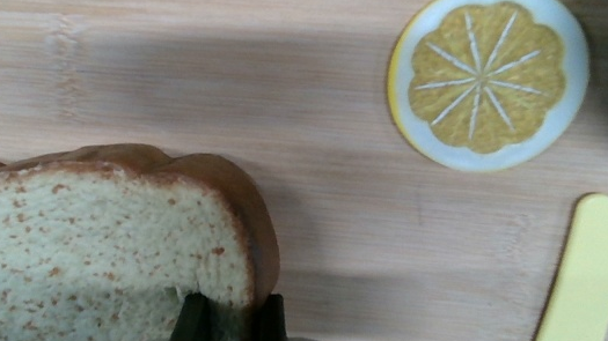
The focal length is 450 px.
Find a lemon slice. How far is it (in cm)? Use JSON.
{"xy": [489, 68], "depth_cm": 13.6}
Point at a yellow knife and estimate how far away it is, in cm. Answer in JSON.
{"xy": [571, 332], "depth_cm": 16.1}
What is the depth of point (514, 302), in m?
0.161
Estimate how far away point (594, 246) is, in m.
0.150
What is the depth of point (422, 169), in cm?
15.0
